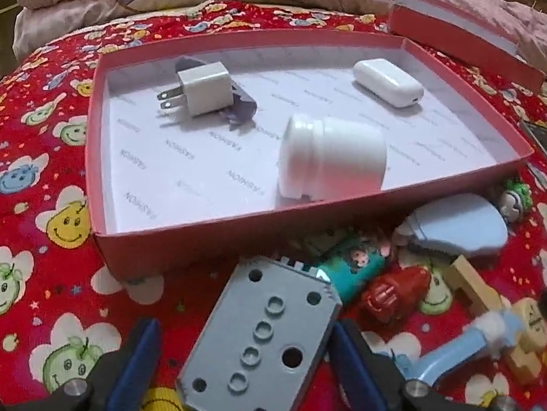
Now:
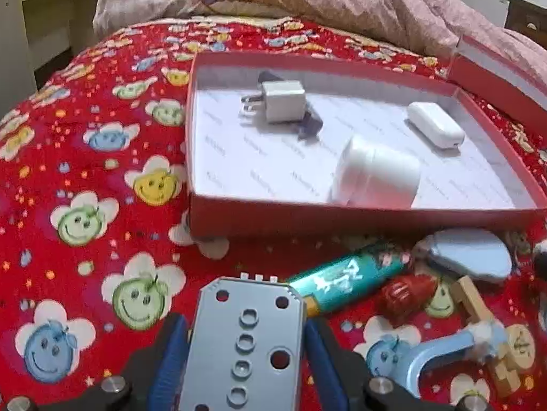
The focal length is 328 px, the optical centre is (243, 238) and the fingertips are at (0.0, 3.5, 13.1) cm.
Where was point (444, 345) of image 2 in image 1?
[452, 353]
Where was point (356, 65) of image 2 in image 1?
[286, 33]
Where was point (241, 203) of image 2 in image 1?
[165, 231]
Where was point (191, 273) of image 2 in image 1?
[125, 328]
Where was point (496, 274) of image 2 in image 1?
[492, 245]
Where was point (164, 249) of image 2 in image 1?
[89, 303]
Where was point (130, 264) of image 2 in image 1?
[55, 328]
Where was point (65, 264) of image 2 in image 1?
out of view
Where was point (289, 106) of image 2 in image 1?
[213, 93]
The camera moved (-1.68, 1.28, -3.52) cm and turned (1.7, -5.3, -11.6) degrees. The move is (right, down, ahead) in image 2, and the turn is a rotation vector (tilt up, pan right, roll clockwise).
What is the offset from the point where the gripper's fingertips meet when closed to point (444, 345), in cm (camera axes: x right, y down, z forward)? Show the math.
Same point in image 1: (452, 353)
Lens distortion: too large to triangulate
Depth by eye ~ 12.6 cm
Right of the camera ~ 9.4 cm
Down from the camera ~ 5.0 cm
Offset = (right, down, depth) - fingertips = (9.4, 5.0, 12.6) - (0.0, 3.5, 13.1) = (9.4, 1.5, -0.5) cm
Would closing now pinch that exact spot? no
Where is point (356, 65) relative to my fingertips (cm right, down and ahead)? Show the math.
Same point in image 1: (286, 33)
Lens distortion: too large to triangulate
Depth by eye ~ 26.1 cm
Right of the camera ~ 10.4 cm
Down from the camera ~ -16.0 cm
Offset = (right, down, depth) - fingertips = (10.4, -16.0, 26.1) - (0.0, 3.5, 13.1) = (10.4, -19.5, 13.0) cm
Would closing now pinch that exact spot? no
